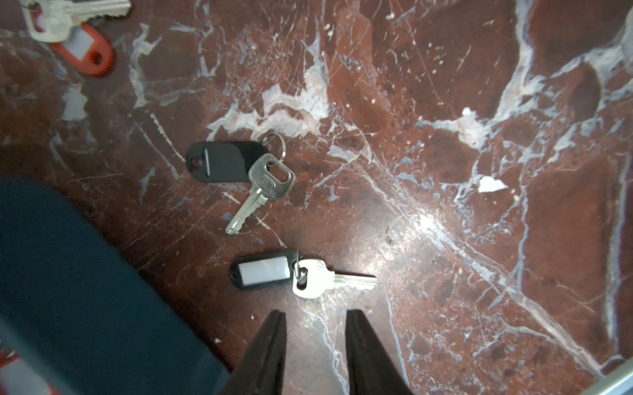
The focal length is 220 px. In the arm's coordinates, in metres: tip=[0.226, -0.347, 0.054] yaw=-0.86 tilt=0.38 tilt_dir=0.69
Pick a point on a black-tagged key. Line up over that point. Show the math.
Black-tagged key: pixel (300, 277)
Spot straight below the gripper: (314, 277)
Error right in the image ~ -0.008 m
Error up in the image ~ -0.001 m
Image right, in the arm's axes = (cos(yaw), sin(yaw)) = (cos(-0.86), sin(-0.86)) = (0.652, -0.758)
Image up, in the arm's axes = (-sin(yaw), cos(yaw)) = (0.758, 0.652)
Move = error right * image right + error up * image up = -0.008 * (0.652, -0.758) + (-0.001) * (0.758, 0.652) = (-0.006, 0.005) m
Goal = tip + move = (0.226, -0.347) + (-0.006, 0.005) = (0.220, -0.342) m
Distance to move = sqrt((-0.006)**2 + 0.005**2) = 0.008 m
Lined up before the move (within 0.02 m)? 0.008 < 0.02, so yes
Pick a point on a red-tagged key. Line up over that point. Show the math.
Red-tagged key: pixel (55, 25)
Spot straight below the gripper: (314, 277)
Error right in the image ~ -0.139 m
Error up in the image ~ 0.134 m
Image right, in the arm's axes = (cos(yaw), sin(yaw)) = (cos(-0.86), sin(-0.86)) = (0.652, -0.758)
Image up, in the arm's axes = (-sin(yaw), cos(yaw)) = (0.758, 0.652)
Move = error right * image right + error up * image up = -0.139 * (0.652, -0.758) + 0.134 * (0.758, 0.652) = (0.011, 0.193) m
Goal = tip + move = (0.226, -0.347) + (0.011, 0.193) = (0.237, -0.154) m
Distance to move = sqrt(0.011**2 + 0.193**2) = 0.193 m
Lined up before the move (within 0.02 m)? 0.193 >= 0.02, so no
